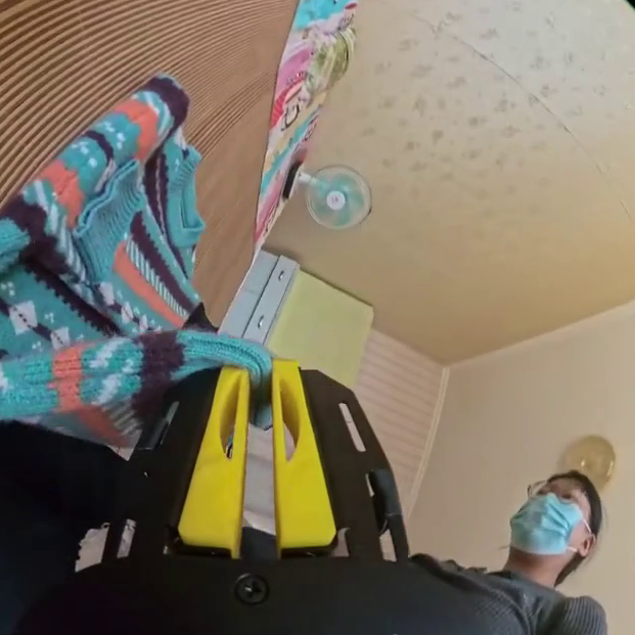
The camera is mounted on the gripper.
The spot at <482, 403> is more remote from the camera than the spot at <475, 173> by 5 feet.
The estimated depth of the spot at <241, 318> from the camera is 8 feet.
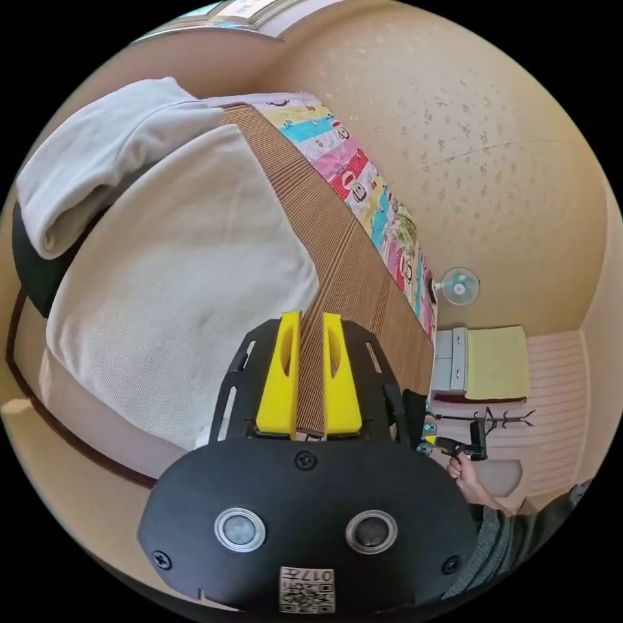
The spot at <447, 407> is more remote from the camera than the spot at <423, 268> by 2 feet.
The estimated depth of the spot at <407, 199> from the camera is 4 feet.
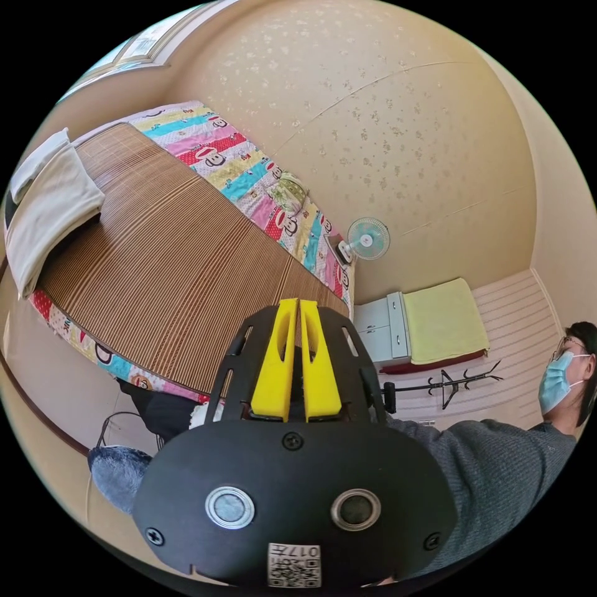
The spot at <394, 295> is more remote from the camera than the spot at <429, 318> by 1 foot.
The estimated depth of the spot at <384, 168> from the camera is 3 feet.
